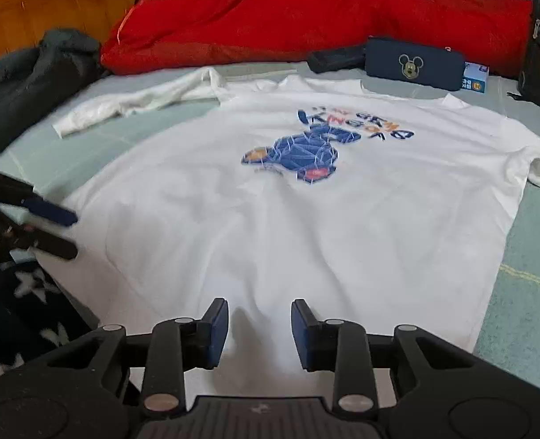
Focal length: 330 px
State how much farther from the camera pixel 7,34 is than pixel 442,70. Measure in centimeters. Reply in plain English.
My estimate is 32.1 cm.
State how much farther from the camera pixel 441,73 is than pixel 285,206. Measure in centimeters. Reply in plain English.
My estimate is 24.4 cm.
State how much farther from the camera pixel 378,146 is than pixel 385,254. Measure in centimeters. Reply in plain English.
My estimate is 11.2 cm.
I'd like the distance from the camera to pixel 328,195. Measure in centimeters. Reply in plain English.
The depth is 26.4 cm.
